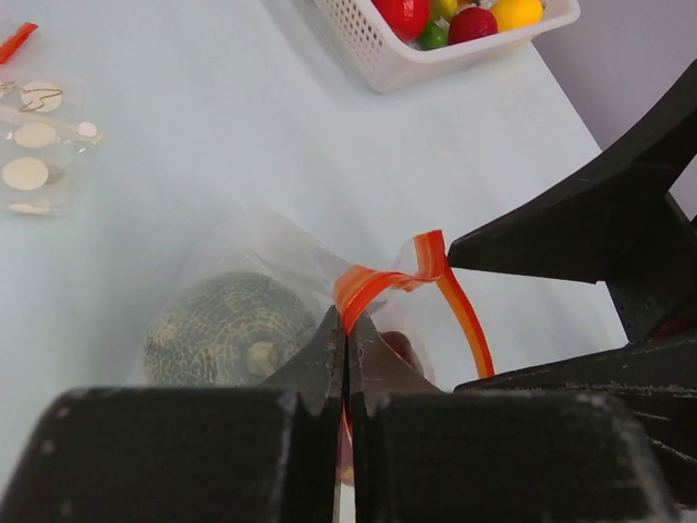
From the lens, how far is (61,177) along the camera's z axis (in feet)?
1.191

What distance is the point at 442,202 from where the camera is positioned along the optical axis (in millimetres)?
510

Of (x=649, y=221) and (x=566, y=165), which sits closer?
(x=649, y=221)

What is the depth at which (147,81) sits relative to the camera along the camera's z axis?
16.83 inches

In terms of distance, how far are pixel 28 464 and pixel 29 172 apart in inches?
15.93

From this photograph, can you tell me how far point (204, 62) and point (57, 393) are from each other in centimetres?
35.1

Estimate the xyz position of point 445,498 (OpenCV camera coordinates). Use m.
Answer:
(0.007, 0.016, 0.029)

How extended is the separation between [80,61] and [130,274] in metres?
0.223

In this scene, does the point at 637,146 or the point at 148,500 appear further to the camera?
the point at 637,146

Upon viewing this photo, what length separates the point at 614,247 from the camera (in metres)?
0.186

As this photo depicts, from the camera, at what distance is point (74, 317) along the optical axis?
33.9 cm

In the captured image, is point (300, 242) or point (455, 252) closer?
point (455, 252)

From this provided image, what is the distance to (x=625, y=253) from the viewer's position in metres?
0.187

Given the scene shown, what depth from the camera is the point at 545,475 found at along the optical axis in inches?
1.19

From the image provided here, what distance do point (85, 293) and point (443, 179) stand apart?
1.302 feet

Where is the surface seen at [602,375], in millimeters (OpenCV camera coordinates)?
(74, 33, 125)

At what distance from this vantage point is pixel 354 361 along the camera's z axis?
0.096m
